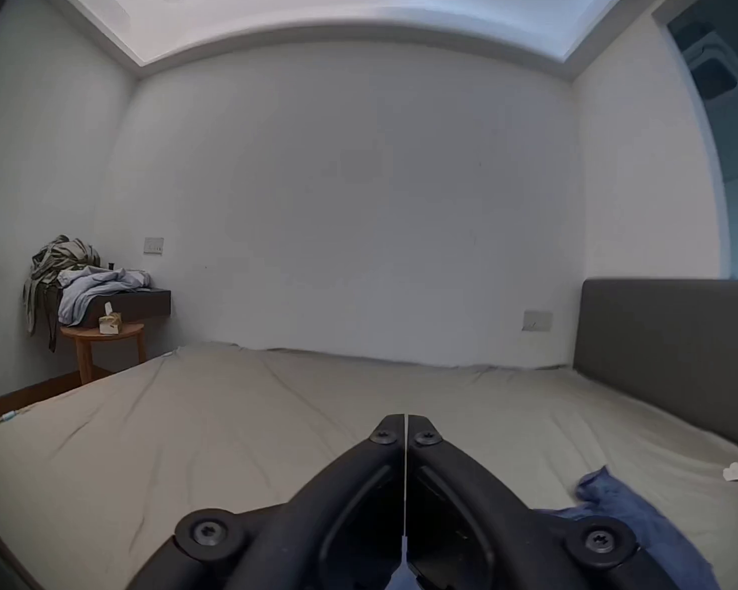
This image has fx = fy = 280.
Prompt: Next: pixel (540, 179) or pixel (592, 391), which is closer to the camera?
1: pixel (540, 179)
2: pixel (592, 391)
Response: 2

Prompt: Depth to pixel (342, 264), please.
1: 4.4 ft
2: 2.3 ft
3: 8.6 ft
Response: 1

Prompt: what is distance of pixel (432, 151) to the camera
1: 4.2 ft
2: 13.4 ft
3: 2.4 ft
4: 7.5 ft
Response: 1

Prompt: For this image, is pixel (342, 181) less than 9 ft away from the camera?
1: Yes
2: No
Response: 1

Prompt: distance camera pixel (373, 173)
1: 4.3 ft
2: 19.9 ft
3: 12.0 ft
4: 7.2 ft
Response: 1

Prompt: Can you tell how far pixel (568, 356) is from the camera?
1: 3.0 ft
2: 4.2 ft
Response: 2

